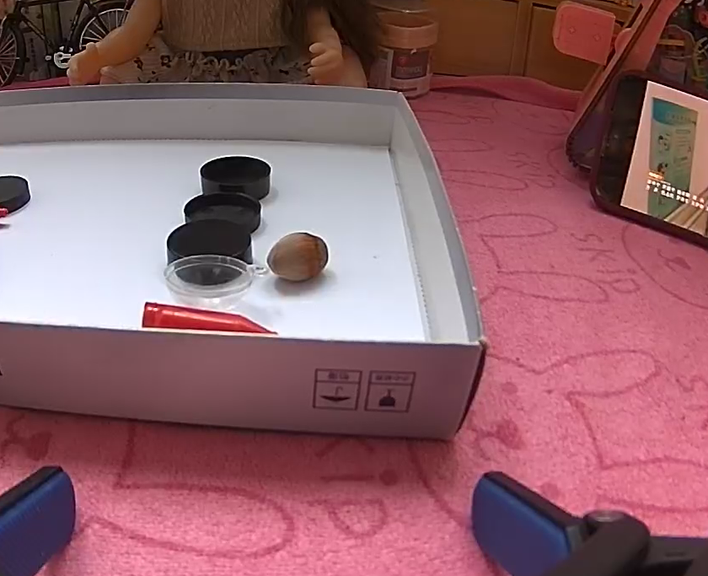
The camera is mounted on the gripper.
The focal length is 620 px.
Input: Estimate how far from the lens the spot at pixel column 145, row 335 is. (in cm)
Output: 15.3 cm
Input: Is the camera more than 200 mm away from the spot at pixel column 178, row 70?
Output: yes
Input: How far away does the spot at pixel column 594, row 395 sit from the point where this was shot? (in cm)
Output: 20.2 cm
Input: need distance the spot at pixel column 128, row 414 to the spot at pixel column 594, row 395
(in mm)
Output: 151 mm
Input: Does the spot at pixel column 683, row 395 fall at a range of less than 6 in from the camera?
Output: no
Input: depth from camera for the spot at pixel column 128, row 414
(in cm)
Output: 17.0 cm
